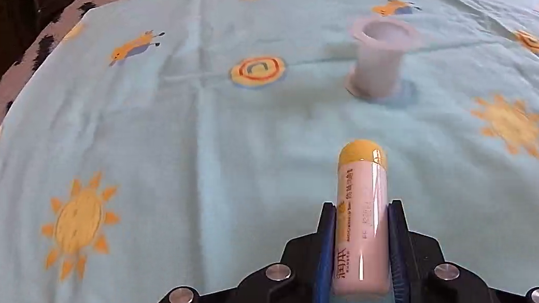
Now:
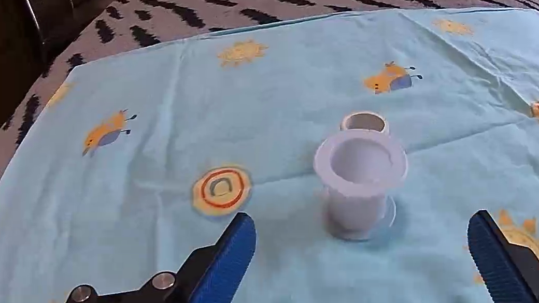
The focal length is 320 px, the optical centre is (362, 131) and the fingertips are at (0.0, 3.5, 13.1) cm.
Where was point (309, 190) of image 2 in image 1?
[335, 71]
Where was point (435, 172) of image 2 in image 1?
[439, 67]
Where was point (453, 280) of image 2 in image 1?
[465, 130]
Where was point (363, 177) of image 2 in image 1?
[389, 40]
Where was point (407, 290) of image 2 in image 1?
[427, 135]
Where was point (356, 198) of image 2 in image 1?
[387, 52]
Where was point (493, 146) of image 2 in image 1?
[485, 54]
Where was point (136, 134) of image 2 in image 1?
[165, 46]
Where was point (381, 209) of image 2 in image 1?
[398, 79]
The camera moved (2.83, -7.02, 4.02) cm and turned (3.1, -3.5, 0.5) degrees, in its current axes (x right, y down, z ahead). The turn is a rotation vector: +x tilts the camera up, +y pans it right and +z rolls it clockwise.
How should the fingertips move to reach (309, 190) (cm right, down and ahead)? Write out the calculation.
Same point in image 1: (335, 71)
Lens distortion: small
Corrected for the turn = (335, 71) rotated by (-3.1, 3.5, -0.5) degrees = (354, 89)
Parallax in y = 89 - 190 = -101 px
Pixels from centre = 89 - 131 = -42 px
Depth = (focal length · move down - pixels from centre · move ahead) / parallax = (320 · (-7.02) - (-42) · 4.02) / (-101) = (-2246.4 - (-168.84)) / (-101) = -2077.56 / (-101) = 20.6 cm
Right of the camera = (x - centre x) · depth / focal length = (309 - 362) · 20.6 / 320 = -3.4 cm
Down from the camera = (y - centre y) · depth / focal length = (190 - 131) · 20.6 / 320 = 3.8 cm
From the fingertips = (right, down, depth) - fingertips = (-3.4, 3.8, 20.6) - (0.0, 3.5, 13.1) = (-3.4, 0.3, 7.5) cm
Between the fingers? no
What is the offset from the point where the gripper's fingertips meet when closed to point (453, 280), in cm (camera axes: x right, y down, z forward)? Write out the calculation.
Same point in image 1: (465, 130)
Lens distortion: too large to triangulate
Depth by eye ≈ 15.4 cm
Right of the camera ≈ 4.9 cm
Down from the camera ≈ 8.0 cm
From the fingertips = (right, down, depth) - fingertips = (4.9, 8.0, 15.4) - (0.0, 3.5, 13.1) = (4.9, 4.5, 2.3) cm
Between the fingers? no
